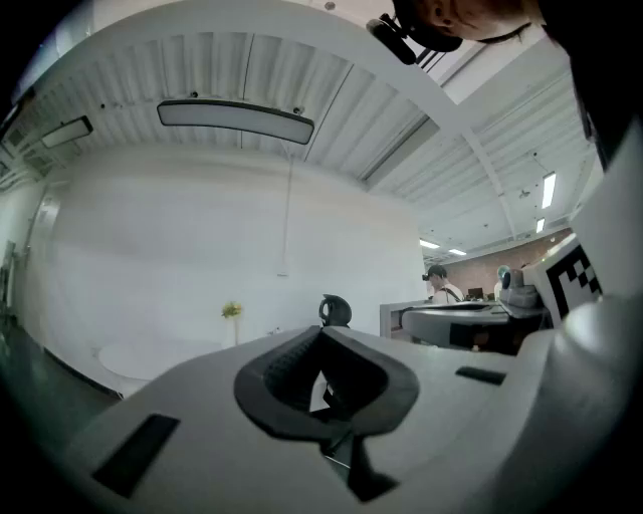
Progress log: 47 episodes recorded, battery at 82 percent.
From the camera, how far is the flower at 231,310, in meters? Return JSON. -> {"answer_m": 0.85}
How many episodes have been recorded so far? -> So far, 47 episodes have been recorded.
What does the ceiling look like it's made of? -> It looks like ribbed, corrugated metal sheeting painted white.
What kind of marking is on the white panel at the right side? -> It has a blocky black-and-white pattern, like a printed square marker code.
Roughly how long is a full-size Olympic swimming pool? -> 50 metres
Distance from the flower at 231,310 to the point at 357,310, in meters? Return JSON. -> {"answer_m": 1.06}
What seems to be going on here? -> It's hard to tell exactly, but someone wearing a device on their head is leaning in close to the camera at a table, perhaps handling the gripper.
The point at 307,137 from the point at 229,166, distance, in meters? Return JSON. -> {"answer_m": 0.86}
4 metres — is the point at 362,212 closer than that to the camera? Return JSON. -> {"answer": true}
